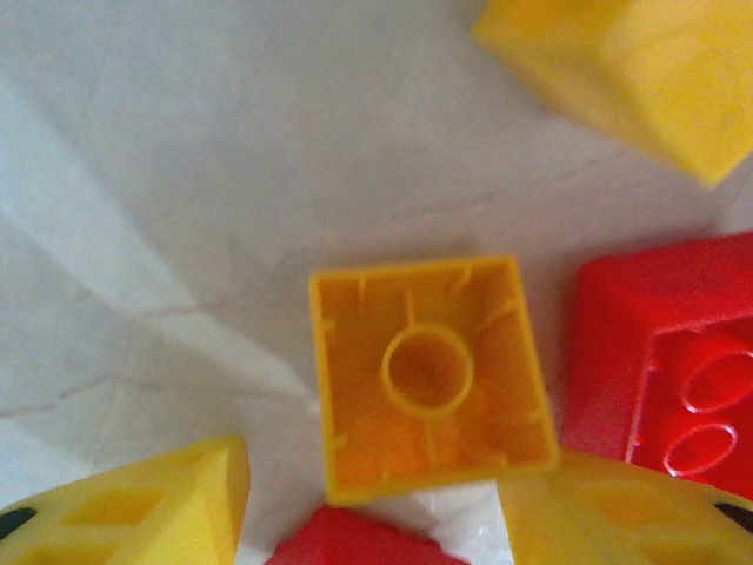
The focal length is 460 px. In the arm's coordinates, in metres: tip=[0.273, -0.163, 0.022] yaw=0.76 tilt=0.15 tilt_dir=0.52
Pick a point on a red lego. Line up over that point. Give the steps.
Red lego: pixel (660, 371)
Spot straight below the gripper: (369, 435)
Error right in the picture ≈ 0.046 m
Error up in the picture ≈ 0.027 m
Picture right, in the arm's axes = (cos(yaw), sin(yaw)) = (cos(0.76), sin(0.76)) = (0.725, 0.689)
Picture up, in the arm's axes = (-sin(yaw), cos(yaw)) = (-0.689, 0.725)
Move = error right * picture right + error up * picture up = 0.046 * (0.725, 0.689) + 0.027 * (-0.689, 0.725) = (0.015, 0.051) m
Target = tip + move = (0.273, -0.163) + (0.015, 0.051) = (0.288, -0.112) m
Length of the move = sqrt(0.015^2 + 0.051^2) = 0.053 m
Lined up before moving (within 0.02 m)? 0.053 >= 0.02, so no
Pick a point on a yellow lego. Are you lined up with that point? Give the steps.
Yellow lego: pixel (432, 394)
Spot straight below the gripper: (369, 435)
Error right in the picture ≈ 0.008 m
Error up in the picture ≈ 0.026 m
Picture right, in the arm's axes = (cos(yaw), sin(yaw)) = (cos(0.76), sin(0.76)) = (0.725, 0.689)
Picture up, in the arm's axes = (-sin(yaw), cos(yaw)) = (-0.689, 0.725)
Move = error right * picture right + error up * picture up = 0.008 * (0.725, 0.689) + 0.026 * (-0.689, 0.725) = (-0.012, 0.024) m
Target = tip + move = (0.273, -0.163) + (-0.012, 0.024) = (0.261, -0.139) m
Length of the move = sqrt((-0.012)^2 + 0.024^2) = 0.027 m
Lined up (within 0.02 m)? 0.027 >= 0.02, so no
